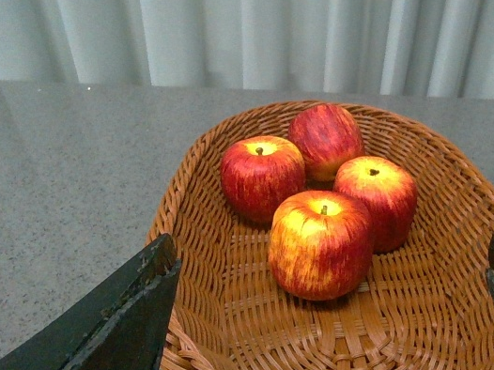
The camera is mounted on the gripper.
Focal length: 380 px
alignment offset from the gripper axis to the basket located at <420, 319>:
Right: 7 centimeters; down: 14 centimeters
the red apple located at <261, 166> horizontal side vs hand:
Left
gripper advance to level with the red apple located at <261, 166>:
17 centimeters
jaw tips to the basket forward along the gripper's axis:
8 centimeters
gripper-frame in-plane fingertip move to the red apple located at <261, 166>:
Left: 3 centimeters; down: 8 centimeters
